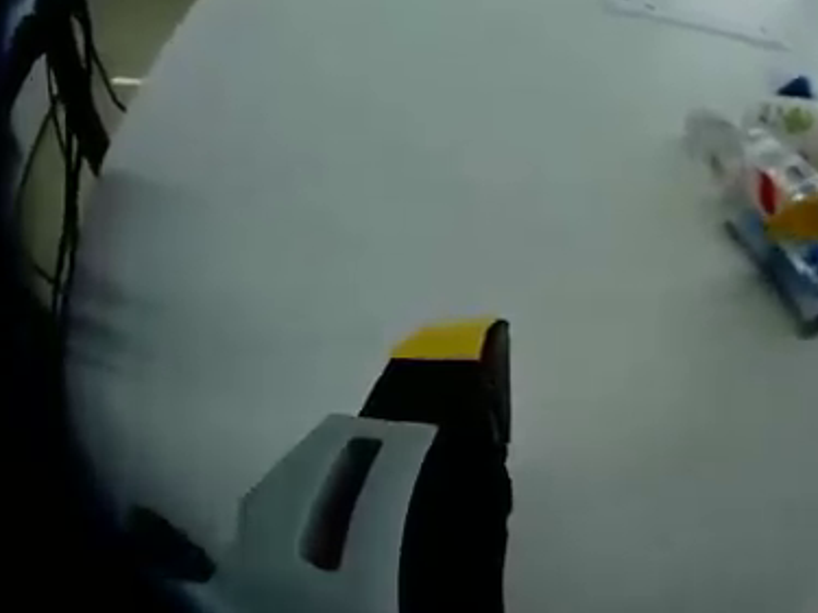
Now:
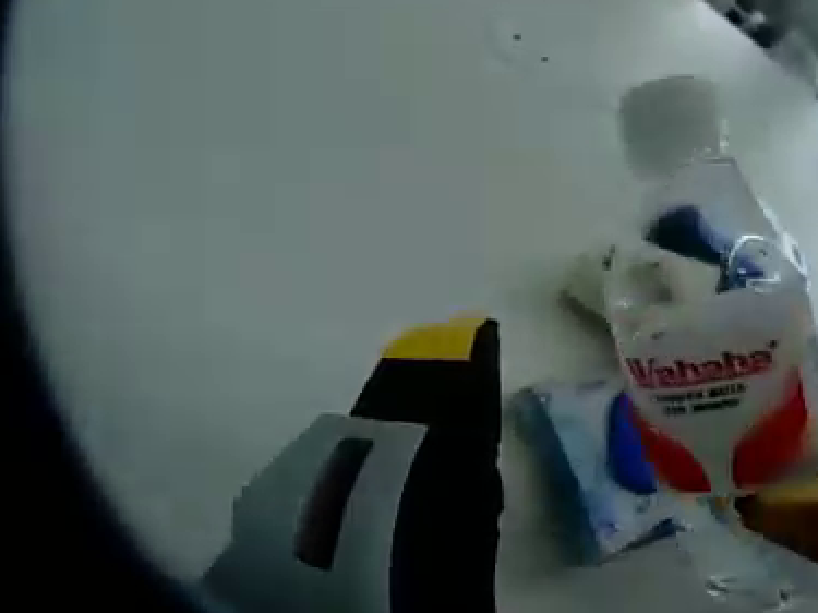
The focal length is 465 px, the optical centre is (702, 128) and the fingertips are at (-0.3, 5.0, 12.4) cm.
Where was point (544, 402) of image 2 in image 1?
[739, 228]
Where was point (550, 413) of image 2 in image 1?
[750, 233]
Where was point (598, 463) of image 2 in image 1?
[805, 261]
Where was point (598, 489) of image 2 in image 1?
[811, 279]
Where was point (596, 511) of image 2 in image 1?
out of view
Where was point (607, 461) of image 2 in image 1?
[809, 261]
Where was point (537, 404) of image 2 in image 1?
[735, 231]
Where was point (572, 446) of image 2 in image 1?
[788, 248]
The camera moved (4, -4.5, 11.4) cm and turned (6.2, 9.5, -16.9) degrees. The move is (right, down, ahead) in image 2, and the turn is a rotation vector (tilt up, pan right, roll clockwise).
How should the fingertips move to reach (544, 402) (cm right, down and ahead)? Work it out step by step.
Same point in image 1: (739, 228)
Lens distortion: too large to triangulate
Depth by eye ≈ 19.9 cm
Right of the camera ≈ -8.2 cm
Down from the camera ≈ 14.1 cm
From the fingertips = (right, down, depth) - fingertips = (-8.2, 14.1, 19.9) - (-0.3, 5.0, 12.4) = (-7.9, 9.1, 7.5) cm
Would closing now pinch that exact spot? no
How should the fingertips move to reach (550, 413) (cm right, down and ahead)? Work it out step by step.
Same point in image 1: (750, 233)
Lens distortion: too large to triangulate
Depth by eye ≈ 20.5 cm
Right of the camera ≈ -8.2 cm
Down from the camera ≈ 15.2 cm
From the fingertips = (right, down, depth) - fingertips = (-8.2, 15.2, 20.5) - (-0.3, 5.0, 12.4) = (-7.9, 10.2, 8.1) cm
Would closing now pinch that exact spot? no
